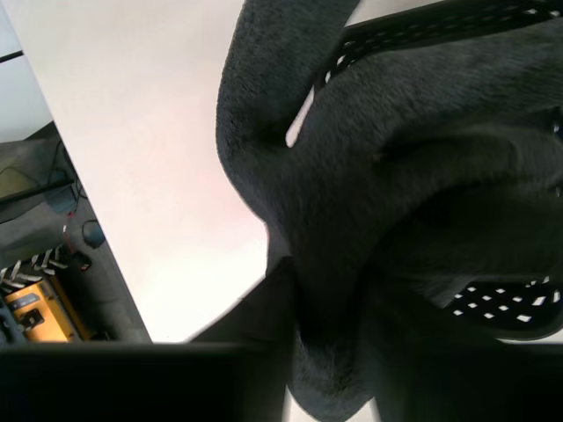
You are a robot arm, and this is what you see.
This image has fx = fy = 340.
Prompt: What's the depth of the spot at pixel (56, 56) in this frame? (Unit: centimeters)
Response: Around 35.7 centimeters

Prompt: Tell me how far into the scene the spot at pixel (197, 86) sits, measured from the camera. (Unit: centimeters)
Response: Around 29.8 centimeters

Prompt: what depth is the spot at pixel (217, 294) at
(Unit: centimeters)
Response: Around 36.3 centimeters

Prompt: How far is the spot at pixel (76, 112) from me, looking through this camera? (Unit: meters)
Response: Around 0.365 meters

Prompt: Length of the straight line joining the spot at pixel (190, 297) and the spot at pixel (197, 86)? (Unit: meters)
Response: Around 0.222 meters

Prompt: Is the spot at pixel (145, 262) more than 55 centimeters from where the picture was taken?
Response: No

